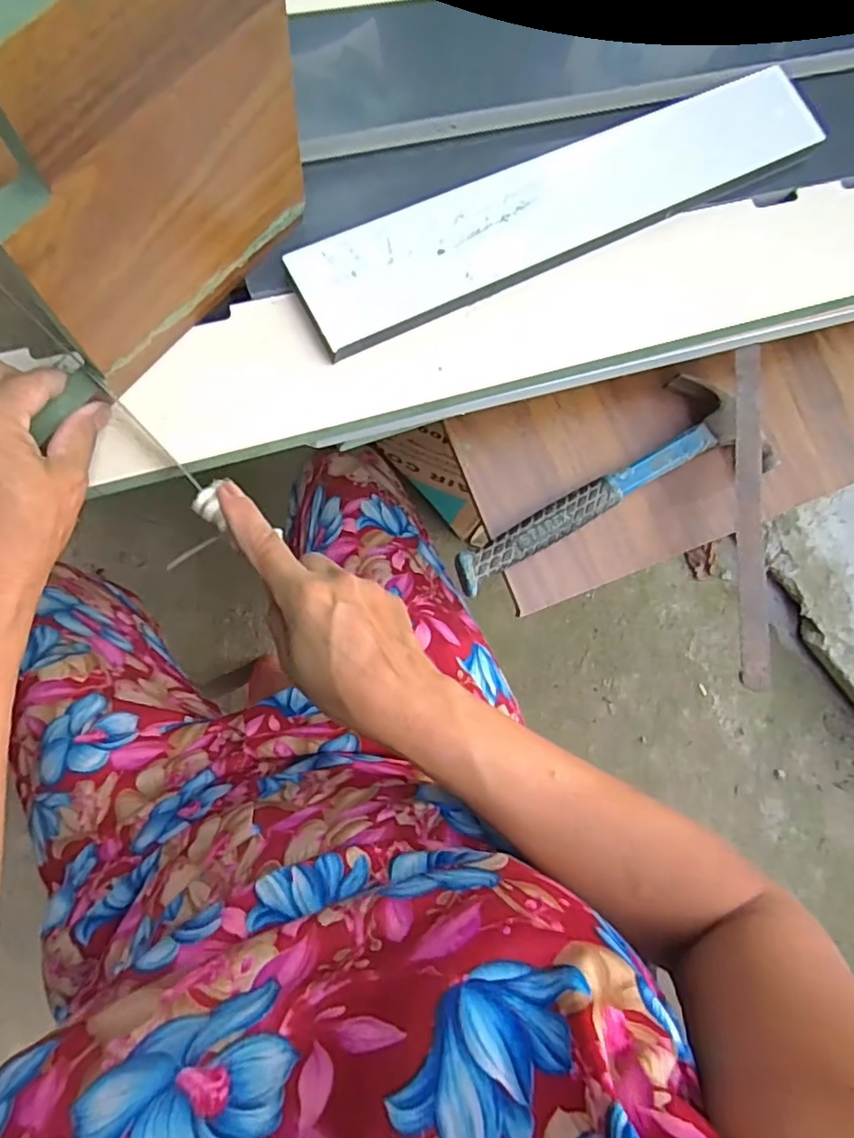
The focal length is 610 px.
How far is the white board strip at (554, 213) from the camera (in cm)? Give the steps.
Opposite edges: (305, 310), (806, 102)
True size across the view ~ 36.2 cm
Size in the image = sqrt((806 - 305)**2 + (310 - 102)**2) = 542 px
Distance = focal length * true size / size in the image = 610 * 36.2 / 542 = 40.7 cm
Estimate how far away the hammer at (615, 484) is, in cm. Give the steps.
Opposite edges: (455, 563), (735, 399)
True size across the view ~ 25.3 cm
Size in the image = sqrt((735 - 455)**2 + (563 - 399)**2) = 324 px
Distance = focal length * true size / size in the image = 610 * 25.3 / 324 = 47.6 cm
